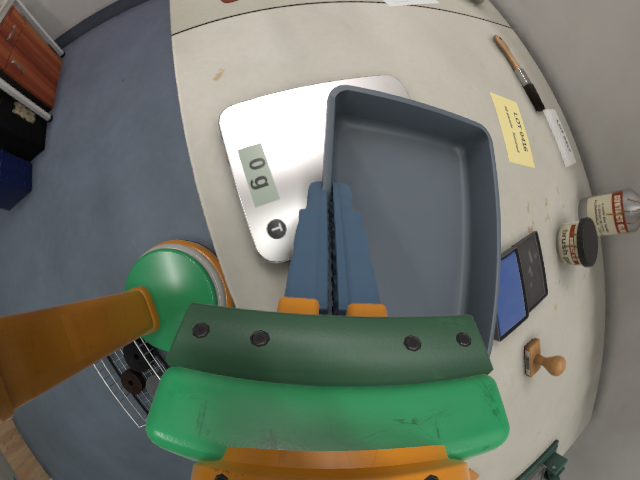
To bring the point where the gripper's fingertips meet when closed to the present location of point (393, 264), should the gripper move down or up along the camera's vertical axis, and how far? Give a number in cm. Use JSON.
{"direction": "down", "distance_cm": 4.8}

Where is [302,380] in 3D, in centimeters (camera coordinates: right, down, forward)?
(-0.4, 3.0, 4.9)

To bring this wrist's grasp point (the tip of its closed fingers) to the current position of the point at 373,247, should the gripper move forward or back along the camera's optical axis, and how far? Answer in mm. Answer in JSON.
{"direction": "forward", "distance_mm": 22}

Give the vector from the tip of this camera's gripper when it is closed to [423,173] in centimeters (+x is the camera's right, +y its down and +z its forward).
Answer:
(8.0, -2.6, 3.4)

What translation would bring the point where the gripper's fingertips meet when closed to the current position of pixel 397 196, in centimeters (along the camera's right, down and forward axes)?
(5.5, -0.4, 2.8)

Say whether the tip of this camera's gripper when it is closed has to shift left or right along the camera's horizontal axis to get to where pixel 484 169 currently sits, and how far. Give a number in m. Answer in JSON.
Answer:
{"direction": "right", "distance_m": 0.134}

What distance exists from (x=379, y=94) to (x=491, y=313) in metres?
0.187

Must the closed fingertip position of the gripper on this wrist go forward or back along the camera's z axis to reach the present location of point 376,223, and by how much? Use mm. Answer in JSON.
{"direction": "forward", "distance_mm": 24}

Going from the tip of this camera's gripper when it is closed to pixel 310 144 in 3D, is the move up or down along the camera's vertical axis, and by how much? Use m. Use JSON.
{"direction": "up", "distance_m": 0.063}

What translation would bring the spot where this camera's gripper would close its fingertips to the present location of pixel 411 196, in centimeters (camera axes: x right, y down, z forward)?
(6.7, -0.5, 3.0)

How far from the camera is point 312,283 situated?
0.086 m

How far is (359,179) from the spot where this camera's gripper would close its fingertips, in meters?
0.037

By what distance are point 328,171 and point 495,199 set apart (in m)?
0.138

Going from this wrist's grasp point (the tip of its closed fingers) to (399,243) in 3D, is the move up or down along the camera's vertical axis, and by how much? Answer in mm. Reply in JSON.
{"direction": "down", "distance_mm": 32}

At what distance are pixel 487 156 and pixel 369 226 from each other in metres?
0.122

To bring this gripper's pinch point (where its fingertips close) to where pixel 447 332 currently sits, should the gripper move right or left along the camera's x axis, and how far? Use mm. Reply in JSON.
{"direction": "right", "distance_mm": 28}

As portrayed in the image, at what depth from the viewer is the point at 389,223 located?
0.191 metres

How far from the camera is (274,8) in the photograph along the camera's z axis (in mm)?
267

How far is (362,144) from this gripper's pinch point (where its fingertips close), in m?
0.059

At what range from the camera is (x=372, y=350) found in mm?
56
